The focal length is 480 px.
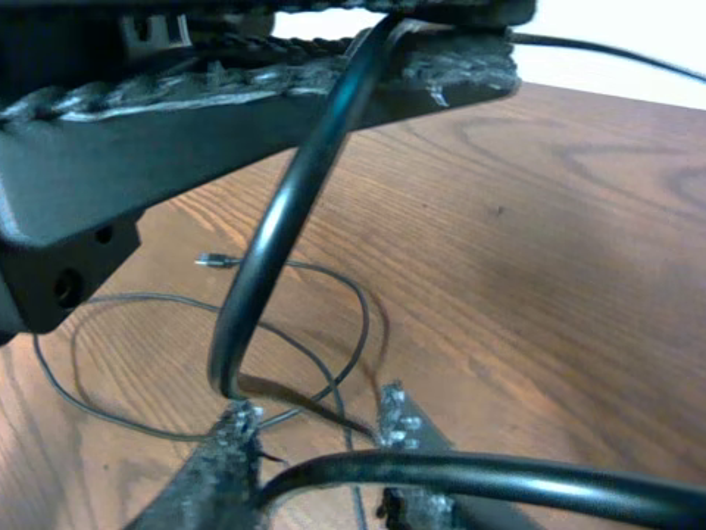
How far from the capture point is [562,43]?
507mm

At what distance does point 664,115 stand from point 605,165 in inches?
3.38

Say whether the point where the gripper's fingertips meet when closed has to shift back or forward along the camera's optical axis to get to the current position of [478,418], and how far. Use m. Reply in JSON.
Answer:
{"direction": "forward", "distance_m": 0.242}

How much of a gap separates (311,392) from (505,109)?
0.369 m

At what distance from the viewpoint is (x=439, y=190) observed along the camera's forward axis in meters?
0.480

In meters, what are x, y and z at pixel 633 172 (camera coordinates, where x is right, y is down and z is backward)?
(0.244, -0.081, -0.442)

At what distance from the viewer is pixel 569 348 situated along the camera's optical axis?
355 millimetres

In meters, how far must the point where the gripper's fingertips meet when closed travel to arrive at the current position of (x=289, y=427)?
0.281

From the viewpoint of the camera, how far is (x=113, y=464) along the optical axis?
0.367 m

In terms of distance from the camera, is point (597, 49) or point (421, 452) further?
point (597, 49)

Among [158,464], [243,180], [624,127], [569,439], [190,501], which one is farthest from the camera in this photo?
[243,180]

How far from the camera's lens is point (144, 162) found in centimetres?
6.2

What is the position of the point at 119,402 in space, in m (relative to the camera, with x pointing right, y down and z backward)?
(-0.206, 0.121, -0.401)

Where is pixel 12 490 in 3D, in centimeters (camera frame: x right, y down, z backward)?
(-28.4, 18.9, -36.9)

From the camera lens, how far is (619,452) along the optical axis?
0.308 meters

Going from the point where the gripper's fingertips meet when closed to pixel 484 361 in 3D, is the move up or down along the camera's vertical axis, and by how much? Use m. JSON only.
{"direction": "down", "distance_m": 0.036}

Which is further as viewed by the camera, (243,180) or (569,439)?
(243,180)

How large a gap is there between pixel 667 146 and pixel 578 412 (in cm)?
27.3

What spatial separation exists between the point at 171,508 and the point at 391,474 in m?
0.030

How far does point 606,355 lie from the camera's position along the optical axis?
34.7cm

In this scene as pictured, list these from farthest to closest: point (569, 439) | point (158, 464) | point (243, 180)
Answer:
point (243, 180), point (158, 464), point (569, 439)

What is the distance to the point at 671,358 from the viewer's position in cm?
33.7

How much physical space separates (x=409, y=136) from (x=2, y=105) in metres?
0.510

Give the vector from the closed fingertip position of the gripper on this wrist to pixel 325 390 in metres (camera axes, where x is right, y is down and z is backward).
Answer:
(-0.012, 0.063, -0.276)

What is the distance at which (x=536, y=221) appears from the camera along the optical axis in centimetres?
43.1

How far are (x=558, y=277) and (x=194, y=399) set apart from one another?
12.23 inches

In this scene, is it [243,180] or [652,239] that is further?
[243,180]
